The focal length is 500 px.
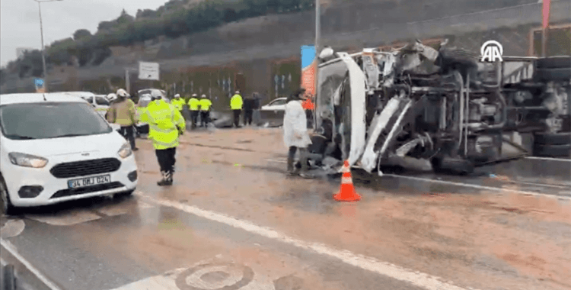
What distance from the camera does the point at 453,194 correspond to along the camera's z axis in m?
7.05

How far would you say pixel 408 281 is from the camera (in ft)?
12.9

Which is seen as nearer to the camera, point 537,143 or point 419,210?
point 419,210

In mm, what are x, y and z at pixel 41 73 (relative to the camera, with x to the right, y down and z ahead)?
(-33946, -9903, 69188)

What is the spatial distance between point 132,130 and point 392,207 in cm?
804

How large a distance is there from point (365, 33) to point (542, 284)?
30.0 m

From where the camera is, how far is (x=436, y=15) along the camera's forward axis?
29.1m

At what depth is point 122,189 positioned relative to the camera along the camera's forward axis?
674 cm

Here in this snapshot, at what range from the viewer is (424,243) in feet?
16.0

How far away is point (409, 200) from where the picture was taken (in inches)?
266

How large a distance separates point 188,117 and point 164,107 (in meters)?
17.2

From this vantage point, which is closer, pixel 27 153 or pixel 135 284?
pixel 135 284

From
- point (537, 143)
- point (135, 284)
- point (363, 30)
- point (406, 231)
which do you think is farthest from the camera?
point (363, 30)

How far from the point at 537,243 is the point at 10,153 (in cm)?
602

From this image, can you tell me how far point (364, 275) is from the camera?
410 centimetres

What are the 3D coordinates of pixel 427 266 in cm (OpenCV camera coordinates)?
(122, 104, 426)

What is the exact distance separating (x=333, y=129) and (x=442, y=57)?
2.24 metres

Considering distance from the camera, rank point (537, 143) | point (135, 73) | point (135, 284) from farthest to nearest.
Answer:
point (135, 73)
point (537, 143)
point (135, 284)

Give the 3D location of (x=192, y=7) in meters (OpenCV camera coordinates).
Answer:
(-10.83, -16.09, 58.22)

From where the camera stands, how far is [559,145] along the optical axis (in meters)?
9.85

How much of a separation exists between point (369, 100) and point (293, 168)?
180 cm

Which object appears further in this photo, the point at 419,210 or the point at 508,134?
the point at 508,134

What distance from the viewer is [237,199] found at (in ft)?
23.0
